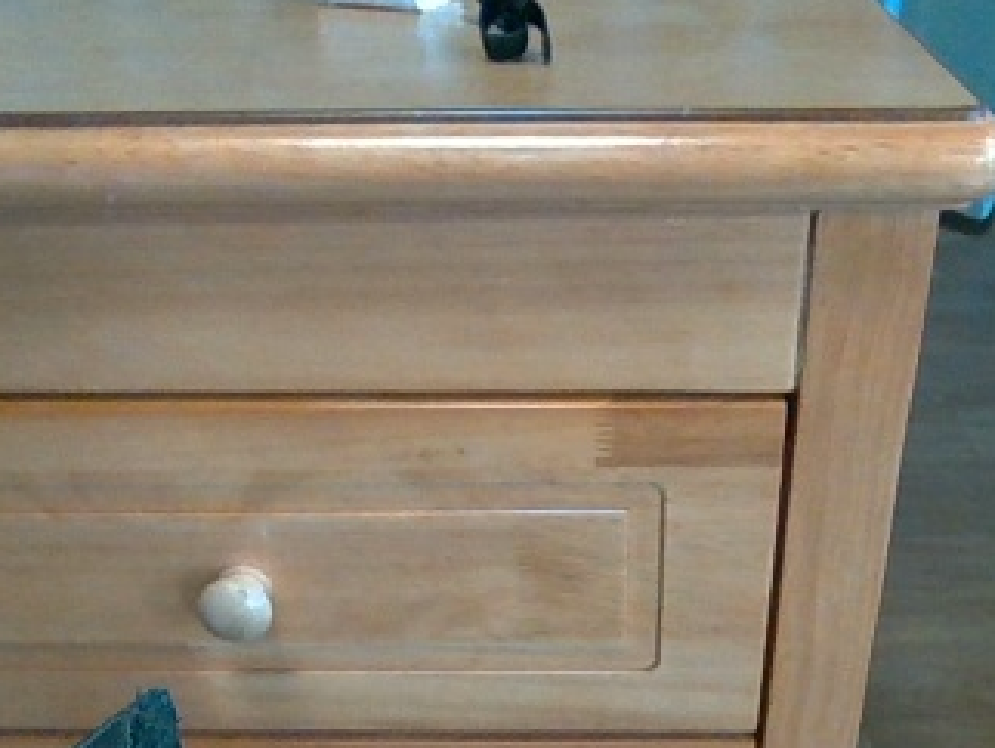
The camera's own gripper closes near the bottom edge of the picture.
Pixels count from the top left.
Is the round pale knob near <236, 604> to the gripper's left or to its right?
Should be left.
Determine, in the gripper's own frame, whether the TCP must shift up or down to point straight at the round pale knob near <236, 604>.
It's down in the gripper's frame.
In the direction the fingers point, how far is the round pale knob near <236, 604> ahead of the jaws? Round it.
About 26 centimeters.
